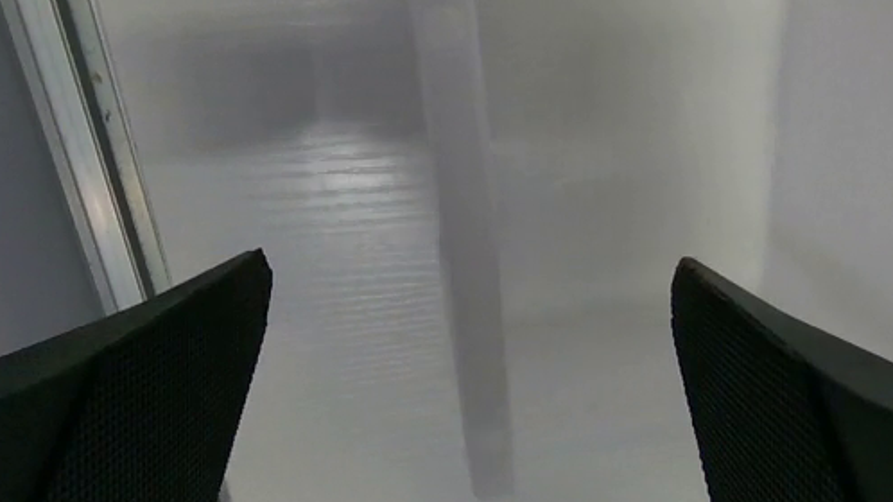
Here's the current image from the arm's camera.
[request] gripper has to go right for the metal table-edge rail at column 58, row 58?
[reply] No
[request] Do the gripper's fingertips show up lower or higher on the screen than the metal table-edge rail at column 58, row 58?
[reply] Lower
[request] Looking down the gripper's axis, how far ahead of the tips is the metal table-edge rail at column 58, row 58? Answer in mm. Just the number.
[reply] 62
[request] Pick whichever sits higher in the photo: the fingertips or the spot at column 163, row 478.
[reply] The fingertips
